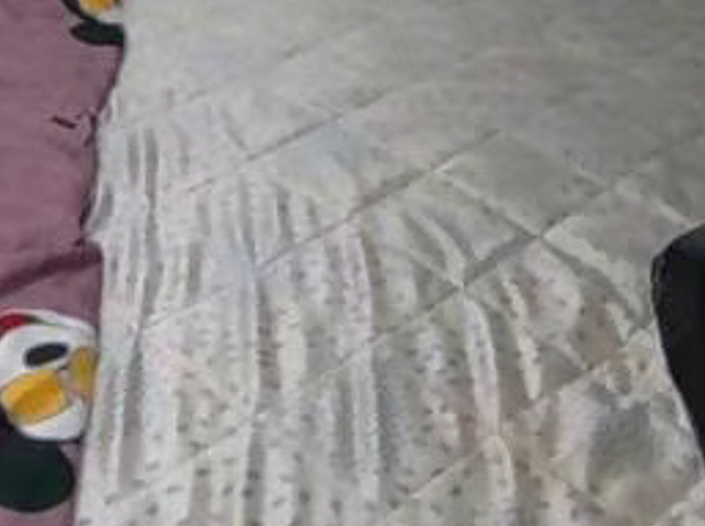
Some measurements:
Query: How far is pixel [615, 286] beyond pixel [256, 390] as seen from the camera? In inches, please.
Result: About 5.2 inches.
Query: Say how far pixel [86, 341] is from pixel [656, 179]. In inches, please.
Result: About 18.9 inches.
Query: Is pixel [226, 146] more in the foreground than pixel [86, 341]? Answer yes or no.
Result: No
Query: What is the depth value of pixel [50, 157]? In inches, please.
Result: 29.9 inches, roughly.
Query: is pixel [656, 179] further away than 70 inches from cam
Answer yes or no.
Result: No
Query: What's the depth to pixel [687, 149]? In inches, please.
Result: It's 37.3 inches away.
